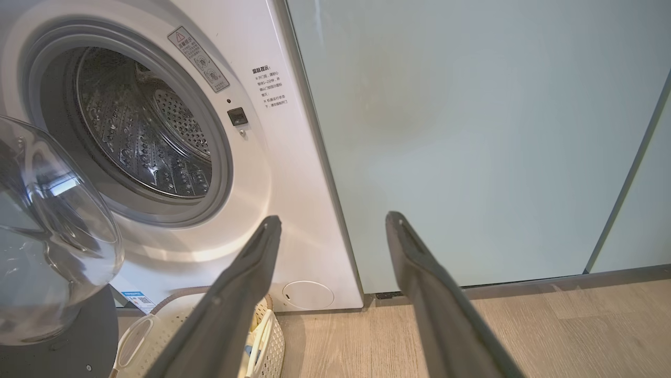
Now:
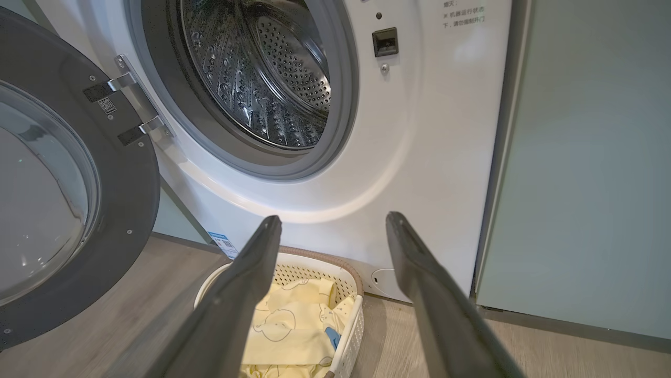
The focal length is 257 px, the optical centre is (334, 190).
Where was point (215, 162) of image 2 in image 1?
[121, 220]
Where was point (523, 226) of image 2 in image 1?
[364, 224]
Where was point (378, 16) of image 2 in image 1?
[228, 101]
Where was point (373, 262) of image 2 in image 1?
[279, 280]
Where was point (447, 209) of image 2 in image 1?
[314, 222]
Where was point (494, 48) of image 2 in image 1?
[298, 117]
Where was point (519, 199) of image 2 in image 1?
[352, 206]
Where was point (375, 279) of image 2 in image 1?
[287, 296]
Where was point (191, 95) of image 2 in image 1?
[92, 164]
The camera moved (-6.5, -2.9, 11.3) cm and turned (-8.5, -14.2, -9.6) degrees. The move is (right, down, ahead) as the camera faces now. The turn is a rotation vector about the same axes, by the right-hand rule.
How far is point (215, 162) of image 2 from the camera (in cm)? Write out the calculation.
In image 1: (121, 220)
Lens distortion: small
Without the rotation = (121, 220) rotated by (8.5, 14.2, 9.6) degrees = (212, 154)
Parallax in y = 154 − 162 = -8 px, too small to triangulate
Depth by eye ≈ 44.6 cm
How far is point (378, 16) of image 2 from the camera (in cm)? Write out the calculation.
In image 1: (228, 101)
Lens distortion: small
Without the rotation = (228, 101) rotated by (8.5, 14.2, 9.6) degrees = (311, 51)
Parallax in x = 311 − 378 = -67 px
Pixels from centre = 311 − 334 = -23 px
Depth = (focal length × move right − pixels from centre × move ahead) ÷ parallax = (257 × (-6.5) − (-23) × 11.3) ÷ (-67) = (-1670.5 − (-259.9)) ÷ (-67) = -1410.6 ÷ (-67) = 21.1 cm
